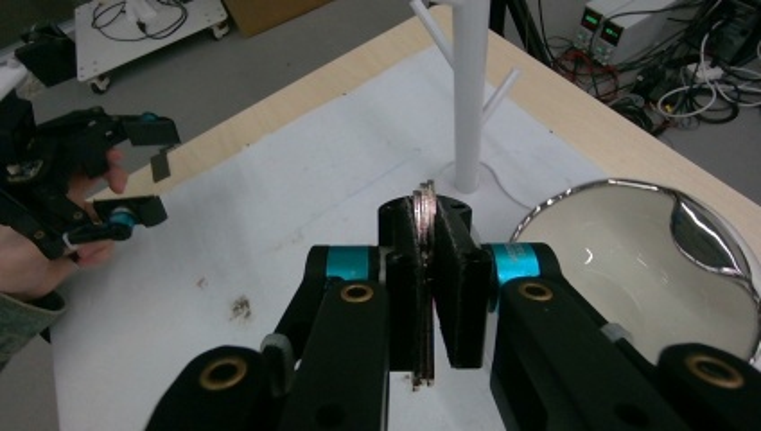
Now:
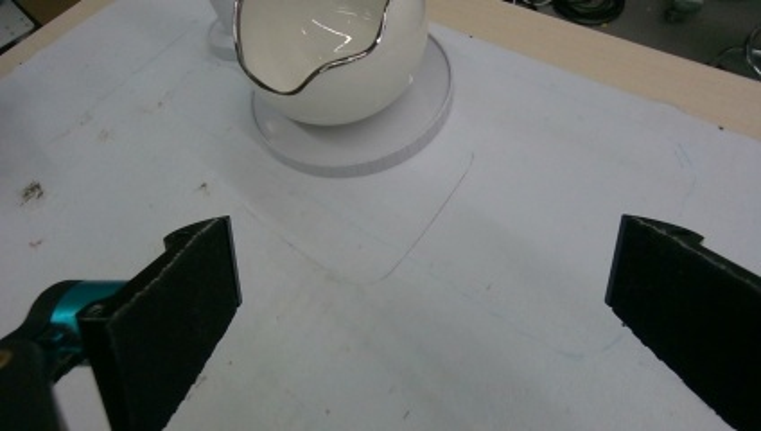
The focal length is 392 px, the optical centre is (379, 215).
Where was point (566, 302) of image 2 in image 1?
out of view
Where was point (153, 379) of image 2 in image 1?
on the gripper
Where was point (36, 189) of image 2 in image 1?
[245, 307]
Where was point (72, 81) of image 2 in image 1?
[289, 184]
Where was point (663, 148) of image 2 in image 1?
out of view
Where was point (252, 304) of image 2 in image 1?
out of view
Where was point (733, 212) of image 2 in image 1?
out of view
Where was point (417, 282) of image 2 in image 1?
out of view
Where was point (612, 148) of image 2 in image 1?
out of view
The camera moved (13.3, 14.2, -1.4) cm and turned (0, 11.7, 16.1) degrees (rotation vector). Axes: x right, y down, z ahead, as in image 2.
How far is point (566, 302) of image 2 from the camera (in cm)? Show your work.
Same point in image 1: out of view, so can't triangulate
Estimated depth ≈ 23.2 cm
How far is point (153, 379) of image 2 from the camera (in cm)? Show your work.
Same point in image 1: it moves with the camera, so can't triangulate
Estimated depth ≈ 6.3 cm
